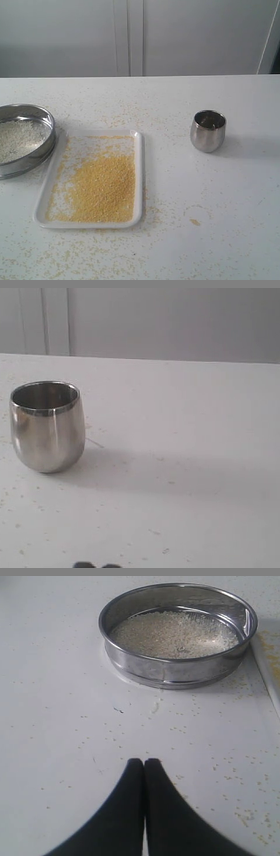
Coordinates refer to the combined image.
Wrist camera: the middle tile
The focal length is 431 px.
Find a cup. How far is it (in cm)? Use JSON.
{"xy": [46, 425], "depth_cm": 41.6}
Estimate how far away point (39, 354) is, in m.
1.09
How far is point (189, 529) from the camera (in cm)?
38.9
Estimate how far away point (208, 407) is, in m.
0.59
